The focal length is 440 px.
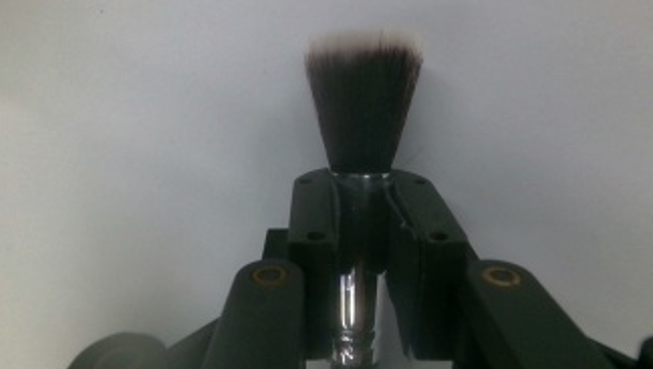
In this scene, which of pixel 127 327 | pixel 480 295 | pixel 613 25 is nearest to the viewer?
pixel 480 295

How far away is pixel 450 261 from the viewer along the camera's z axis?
0.071 m

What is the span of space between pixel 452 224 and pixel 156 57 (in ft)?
0.303

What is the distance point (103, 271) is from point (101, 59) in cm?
6.1

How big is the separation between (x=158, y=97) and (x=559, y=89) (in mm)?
106

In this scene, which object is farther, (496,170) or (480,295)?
(496,170)

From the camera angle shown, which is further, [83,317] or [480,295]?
[83,317]

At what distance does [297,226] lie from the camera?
0.248ft

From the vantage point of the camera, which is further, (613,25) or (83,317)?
(83,317)

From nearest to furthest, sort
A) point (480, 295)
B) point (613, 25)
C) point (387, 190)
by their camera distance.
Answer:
point (480, 295), point (387, 190), point (613, 25)

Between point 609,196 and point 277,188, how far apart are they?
0.085m

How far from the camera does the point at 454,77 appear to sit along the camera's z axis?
11.2 cm

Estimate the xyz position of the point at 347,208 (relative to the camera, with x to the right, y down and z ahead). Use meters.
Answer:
(0.004, 0.005, 0.086)

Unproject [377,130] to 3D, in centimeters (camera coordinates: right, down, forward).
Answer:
(0.9, -1.0, 8.0)

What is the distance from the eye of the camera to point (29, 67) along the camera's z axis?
12.4cm

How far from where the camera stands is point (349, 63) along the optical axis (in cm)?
7.8

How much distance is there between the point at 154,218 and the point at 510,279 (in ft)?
0.314

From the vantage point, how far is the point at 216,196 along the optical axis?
0.122m

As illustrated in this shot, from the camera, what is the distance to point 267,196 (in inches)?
4.73

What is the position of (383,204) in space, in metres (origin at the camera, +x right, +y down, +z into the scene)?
(0.011, 0.004, 0.085)

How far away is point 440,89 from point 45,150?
0.113 m

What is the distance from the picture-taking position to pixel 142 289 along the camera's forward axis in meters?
0.127

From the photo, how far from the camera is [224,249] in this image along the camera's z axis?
123 millimetres
